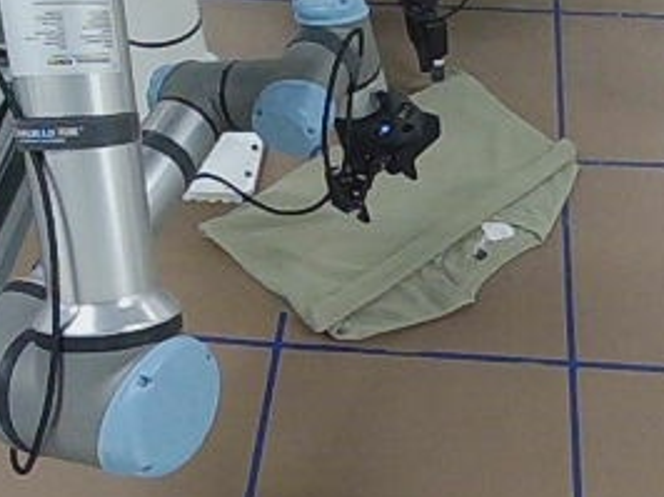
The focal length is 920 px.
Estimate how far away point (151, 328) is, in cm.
70.5
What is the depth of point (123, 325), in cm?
69.4
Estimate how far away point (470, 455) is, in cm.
115.4
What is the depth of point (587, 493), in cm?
112.4
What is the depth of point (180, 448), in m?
0.748
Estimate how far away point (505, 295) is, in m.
1.307
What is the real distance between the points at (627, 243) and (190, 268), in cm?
64.1
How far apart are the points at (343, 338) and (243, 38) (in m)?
0.702
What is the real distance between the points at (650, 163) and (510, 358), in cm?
45.6
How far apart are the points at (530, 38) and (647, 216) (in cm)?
46.1
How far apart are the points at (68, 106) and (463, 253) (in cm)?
78.2
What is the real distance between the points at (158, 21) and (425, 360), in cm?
58.1
